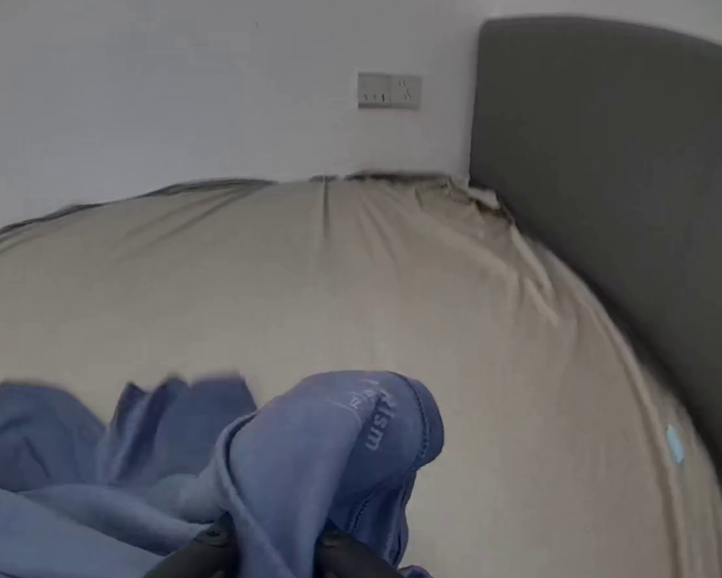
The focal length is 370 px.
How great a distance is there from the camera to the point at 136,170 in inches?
35.84

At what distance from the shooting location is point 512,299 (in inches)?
22.79

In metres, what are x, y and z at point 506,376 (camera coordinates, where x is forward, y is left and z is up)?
(0.437, -0.185, -0.099)

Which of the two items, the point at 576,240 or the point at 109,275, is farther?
the point at 576,240

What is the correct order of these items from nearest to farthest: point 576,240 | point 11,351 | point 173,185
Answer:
point 11,351
point 576,240
point 173,185

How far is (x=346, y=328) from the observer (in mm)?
487

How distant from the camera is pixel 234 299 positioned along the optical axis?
0.527m

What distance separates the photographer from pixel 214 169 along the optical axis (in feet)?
3.209

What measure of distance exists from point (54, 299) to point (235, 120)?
0.663m

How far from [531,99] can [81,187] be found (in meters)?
1.222

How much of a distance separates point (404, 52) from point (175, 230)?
766 mm

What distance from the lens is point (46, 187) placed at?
835 millimetres

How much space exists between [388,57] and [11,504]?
1157 mm

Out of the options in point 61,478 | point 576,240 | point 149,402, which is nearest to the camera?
point 61,478

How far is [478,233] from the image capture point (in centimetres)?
79.0

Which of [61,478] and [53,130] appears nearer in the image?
[61,478]

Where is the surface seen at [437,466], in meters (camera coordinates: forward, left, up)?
(0.326, -0.081, -0.165)

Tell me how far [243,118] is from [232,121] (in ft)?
0.101

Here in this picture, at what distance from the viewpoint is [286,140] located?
0.985 m

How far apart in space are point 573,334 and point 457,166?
0.740 metres

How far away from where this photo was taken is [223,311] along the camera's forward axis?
19.70 inches

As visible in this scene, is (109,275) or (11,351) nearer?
(11,351)

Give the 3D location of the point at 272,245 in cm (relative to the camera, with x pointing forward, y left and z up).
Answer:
(67.5, 16.2, 8.3)
